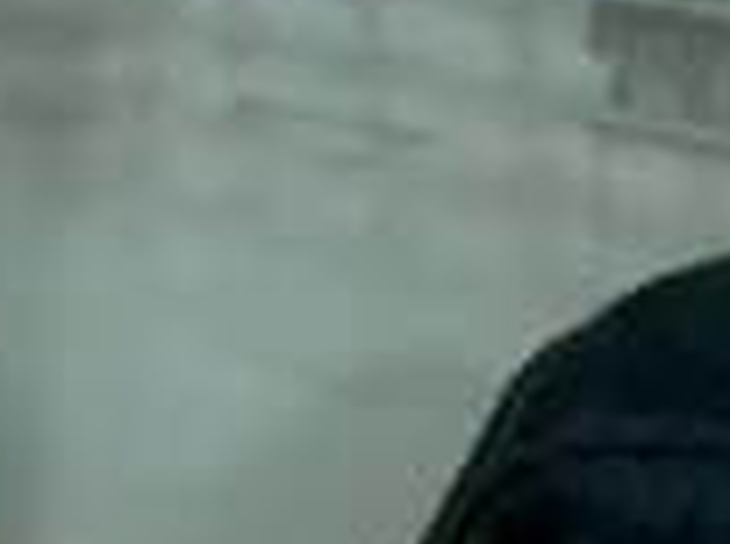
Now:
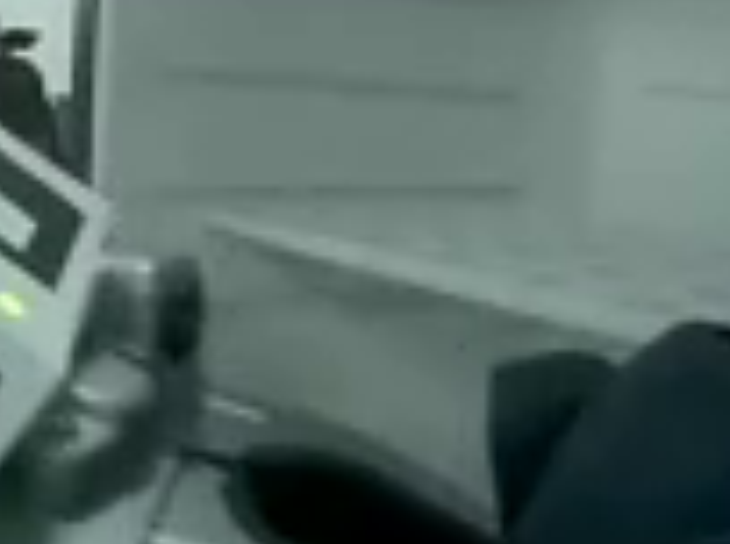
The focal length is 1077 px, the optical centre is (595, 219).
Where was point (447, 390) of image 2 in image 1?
out of view
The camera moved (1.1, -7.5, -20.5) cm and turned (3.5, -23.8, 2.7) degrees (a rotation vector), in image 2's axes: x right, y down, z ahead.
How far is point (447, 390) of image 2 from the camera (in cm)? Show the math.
Same point in image 1: out of view, so can't triangulate
Depth ~ 45.3 cm
